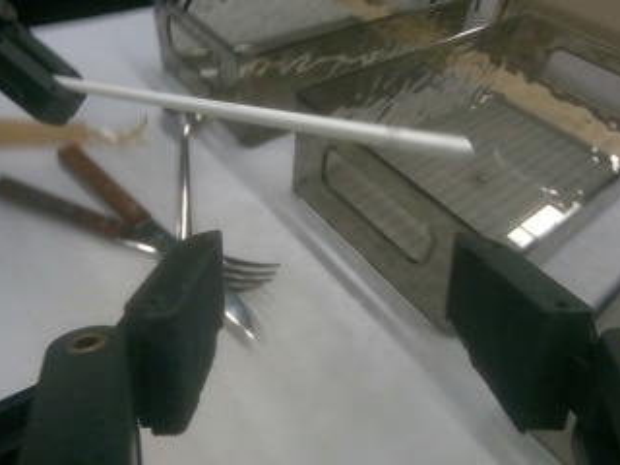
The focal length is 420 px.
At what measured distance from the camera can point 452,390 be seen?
0.217 m

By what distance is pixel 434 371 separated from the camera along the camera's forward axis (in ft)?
0.732

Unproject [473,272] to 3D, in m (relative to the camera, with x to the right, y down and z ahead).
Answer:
(0.034, 0.008, 0.088)

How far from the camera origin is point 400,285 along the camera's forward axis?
247 millimetres

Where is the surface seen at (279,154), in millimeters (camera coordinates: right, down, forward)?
(-24, -61, 329)

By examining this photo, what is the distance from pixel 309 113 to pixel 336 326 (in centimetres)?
12.2

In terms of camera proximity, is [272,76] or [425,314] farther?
[272,76]

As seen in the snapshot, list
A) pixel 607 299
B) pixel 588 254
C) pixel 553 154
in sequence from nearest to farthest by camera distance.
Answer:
pixel 607 299, pixel 588 254, pixel 553 154

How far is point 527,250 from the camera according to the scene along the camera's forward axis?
185 millimetres

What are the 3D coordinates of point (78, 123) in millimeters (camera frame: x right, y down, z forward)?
(-179, -85, 319)

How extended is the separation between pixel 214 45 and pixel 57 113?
0.131 metres

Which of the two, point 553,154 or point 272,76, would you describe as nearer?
point 272,76

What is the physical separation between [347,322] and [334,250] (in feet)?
0.168

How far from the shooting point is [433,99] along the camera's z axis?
13.96 inches

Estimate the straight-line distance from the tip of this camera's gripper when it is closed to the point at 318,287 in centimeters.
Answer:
14.0

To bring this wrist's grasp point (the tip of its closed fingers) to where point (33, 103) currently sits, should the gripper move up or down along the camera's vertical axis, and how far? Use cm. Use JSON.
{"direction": "up", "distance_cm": 6.6}

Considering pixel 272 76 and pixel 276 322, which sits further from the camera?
pixel 272 76

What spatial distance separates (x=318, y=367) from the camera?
0.715 feet

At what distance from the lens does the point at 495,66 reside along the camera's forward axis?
392mm

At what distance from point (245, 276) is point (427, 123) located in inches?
8.79

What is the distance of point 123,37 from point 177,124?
0.537 feet

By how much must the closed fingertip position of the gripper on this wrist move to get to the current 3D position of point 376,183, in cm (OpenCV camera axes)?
(3.0, -3.3, 11.0)

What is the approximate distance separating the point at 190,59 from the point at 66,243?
17.9 centimetres

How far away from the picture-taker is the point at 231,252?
0.859 feet

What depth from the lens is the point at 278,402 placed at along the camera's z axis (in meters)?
0.204

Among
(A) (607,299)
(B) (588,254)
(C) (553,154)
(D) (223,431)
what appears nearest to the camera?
(D) (223,431)

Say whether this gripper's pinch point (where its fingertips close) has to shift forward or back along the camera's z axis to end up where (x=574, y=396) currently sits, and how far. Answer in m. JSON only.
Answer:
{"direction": "back", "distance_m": 0.044}
